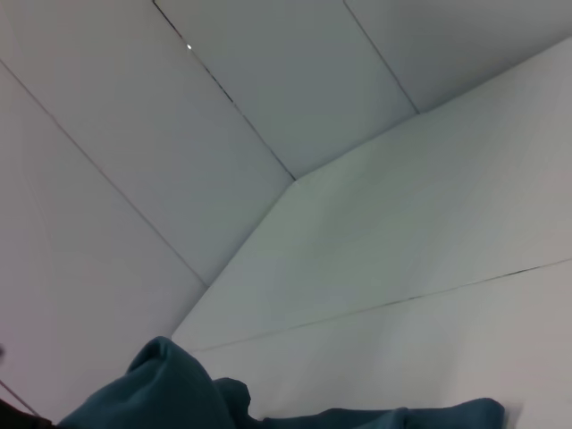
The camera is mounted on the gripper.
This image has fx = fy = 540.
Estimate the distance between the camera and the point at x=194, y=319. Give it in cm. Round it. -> about 107 centimetres
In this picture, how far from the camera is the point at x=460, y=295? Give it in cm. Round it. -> about 52 centimetres
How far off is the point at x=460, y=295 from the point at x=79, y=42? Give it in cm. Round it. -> about 92 centimetres
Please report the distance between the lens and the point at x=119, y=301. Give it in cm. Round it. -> about 104 centimetres
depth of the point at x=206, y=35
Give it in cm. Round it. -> about 120 centimetres
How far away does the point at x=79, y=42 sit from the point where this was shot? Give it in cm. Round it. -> about 110 centimetres
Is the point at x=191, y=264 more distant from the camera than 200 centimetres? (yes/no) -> no
